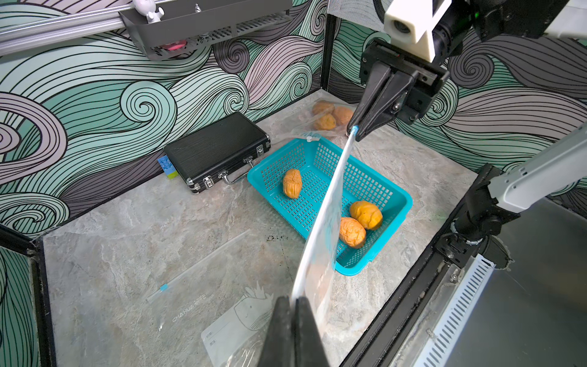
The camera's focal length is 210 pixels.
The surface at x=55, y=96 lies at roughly 18.5 inches from the camera.
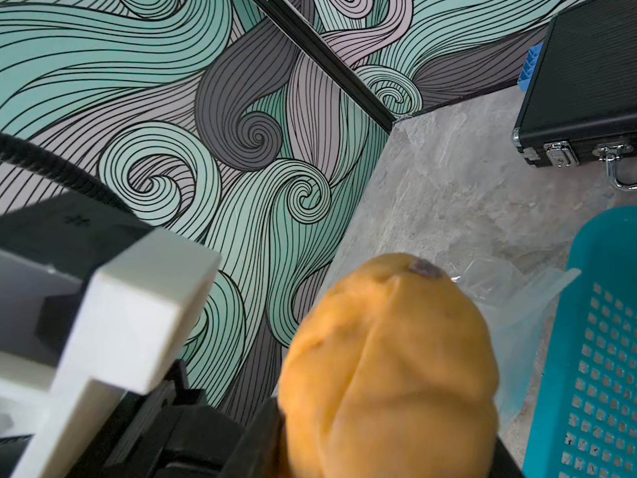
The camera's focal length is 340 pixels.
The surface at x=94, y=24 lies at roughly 22.3 inches from the camera.
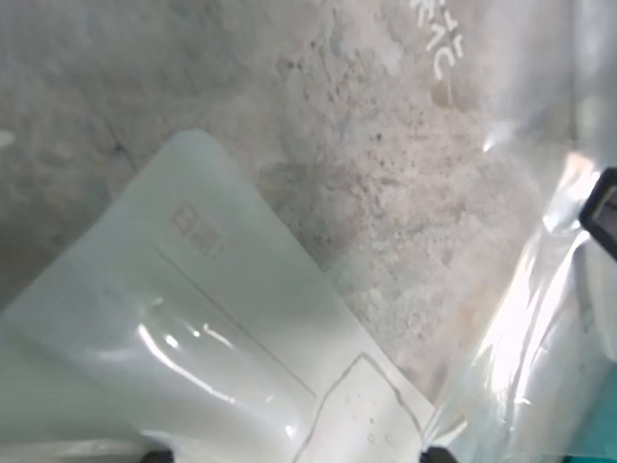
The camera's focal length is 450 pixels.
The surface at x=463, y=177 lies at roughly 5.2 inches from the camera.
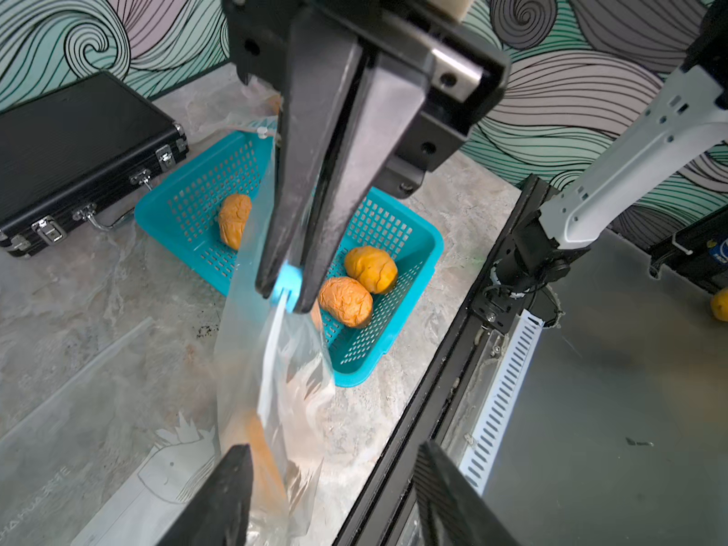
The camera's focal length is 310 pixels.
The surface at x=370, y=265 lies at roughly 18.0 inches from the camera.
